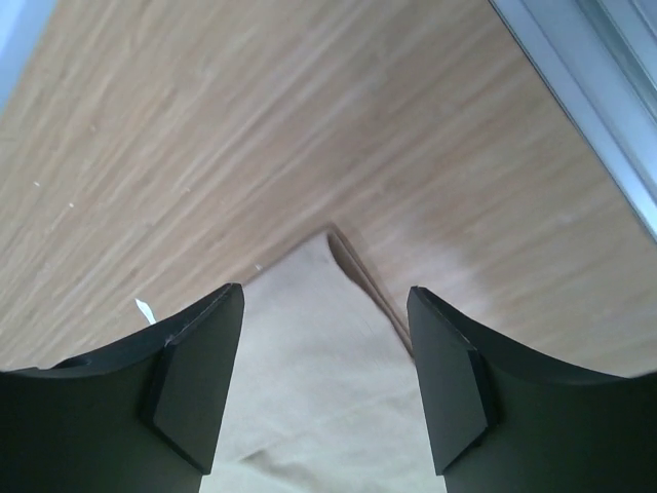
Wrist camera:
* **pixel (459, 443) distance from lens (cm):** 9.2
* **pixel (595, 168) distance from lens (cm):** 17.6
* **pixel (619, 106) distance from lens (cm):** 16.5
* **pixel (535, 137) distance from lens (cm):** 18.0
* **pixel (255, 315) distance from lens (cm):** 26.8
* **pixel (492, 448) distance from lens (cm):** 7.4
